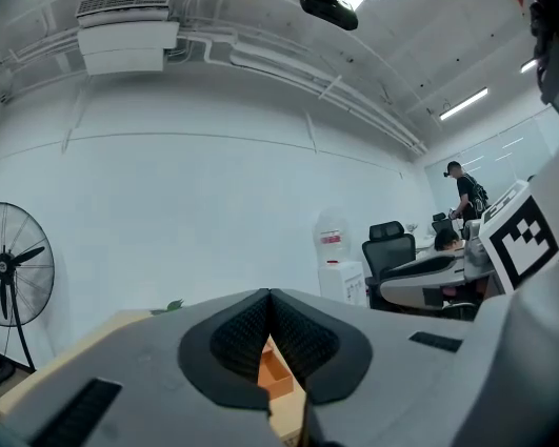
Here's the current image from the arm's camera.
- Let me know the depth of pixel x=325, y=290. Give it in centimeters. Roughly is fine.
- 136 centimeters
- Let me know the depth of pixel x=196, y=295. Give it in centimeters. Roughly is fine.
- 96 centimeters
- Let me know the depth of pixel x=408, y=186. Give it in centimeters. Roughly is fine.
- 304 centimeters
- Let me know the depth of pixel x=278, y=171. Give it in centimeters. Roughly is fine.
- 144 centimeters
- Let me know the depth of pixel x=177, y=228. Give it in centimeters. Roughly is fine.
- 97 centimeters
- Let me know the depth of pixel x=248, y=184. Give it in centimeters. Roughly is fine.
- 128 centimeters
